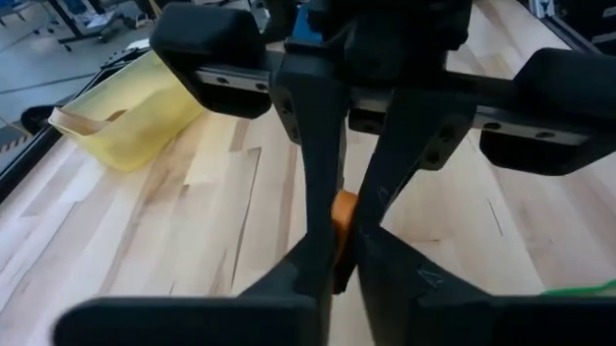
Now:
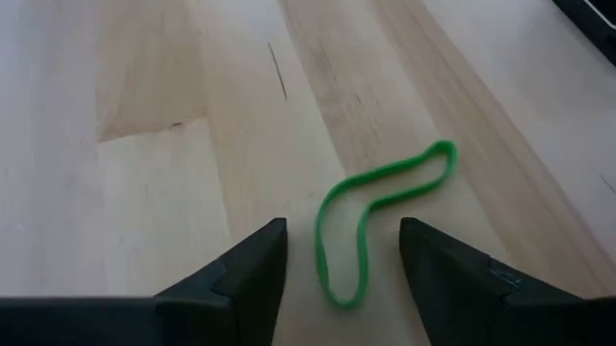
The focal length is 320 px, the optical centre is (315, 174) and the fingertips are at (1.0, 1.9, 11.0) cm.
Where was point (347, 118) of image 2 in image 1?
[544, 251]
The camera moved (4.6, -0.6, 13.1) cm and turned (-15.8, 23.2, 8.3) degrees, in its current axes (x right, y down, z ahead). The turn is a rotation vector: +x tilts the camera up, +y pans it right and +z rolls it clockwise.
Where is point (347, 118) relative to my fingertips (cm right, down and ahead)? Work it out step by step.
Same point in image 1: (544, 251)
Lens distortion: small, but the point shifts too little to triangulate reliably
Depth ≈ 13.4 cm
Right of the camera = (x - centre x) · depth / focal length = (347 - 315) · 13.4 / 320 = 1.3 cm
Down from the camera = (y - centre y) · depth / focal length = (118 - 174) · 13.4 / 320 = -2.3 cm
Offset = (right, down, depth) - fingertips = (1.3, -2.3, 13.4) - (1.0, 1.9, 11.0) = (0.3, -4.2, 2.4) cm
Between the fingers? no
